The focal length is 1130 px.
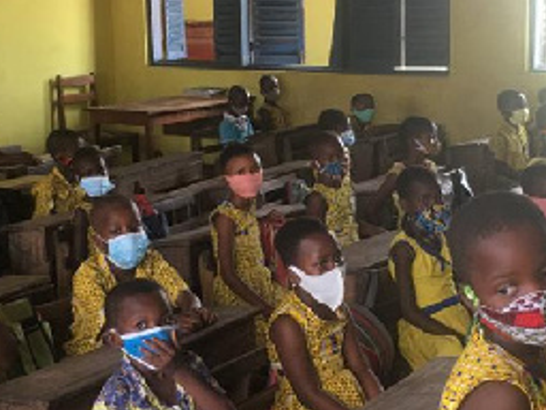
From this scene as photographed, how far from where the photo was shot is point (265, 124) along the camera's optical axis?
35.6ft

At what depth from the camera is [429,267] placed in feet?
13.8

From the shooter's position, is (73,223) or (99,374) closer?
(99,374)

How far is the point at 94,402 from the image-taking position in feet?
10.1

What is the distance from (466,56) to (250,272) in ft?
18.6

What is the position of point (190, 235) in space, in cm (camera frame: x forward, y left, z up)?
(508, 37, -14)

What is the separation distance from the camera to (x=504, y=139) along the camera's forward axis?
26.9ft

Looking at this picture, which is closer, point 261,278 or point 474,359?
point 474,359

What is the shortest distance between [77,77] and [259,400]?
8673 millimetres

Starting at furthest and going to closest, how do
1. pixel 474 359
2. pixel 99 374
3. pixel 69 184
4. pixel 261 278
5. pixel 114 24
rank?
pixel 114 24 → pixel 69 184 → pixel 261 278 → pixel 99 374 → pixel 474 359

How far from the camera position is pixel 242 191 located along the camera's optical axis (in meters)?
4.92

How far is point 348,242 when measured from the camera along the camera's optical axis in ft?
19.0

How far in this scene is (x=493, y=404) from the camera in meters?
1.76

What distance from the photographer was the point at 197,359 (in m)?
3.09

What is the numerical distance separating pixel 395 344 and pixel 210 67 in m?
7.27

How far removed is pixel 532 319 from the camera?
1.82 metres

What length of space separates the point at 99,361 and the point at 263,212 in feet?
6.44

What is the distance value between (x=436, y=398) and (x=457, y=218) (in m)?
1.06

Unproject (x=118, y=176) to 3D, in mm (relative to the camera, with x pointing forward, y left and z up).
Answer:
(6884, 933, 174)

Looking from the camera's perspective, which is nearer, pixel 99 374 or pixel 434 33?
pixel 99 374

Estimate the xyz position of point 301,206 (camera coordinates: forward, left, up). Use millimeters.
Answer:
(5964, -153, -6)

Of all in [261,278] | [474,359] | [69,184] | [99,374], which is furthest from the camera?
[69,184]

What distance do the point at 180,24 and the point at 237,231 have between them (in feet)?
25.0
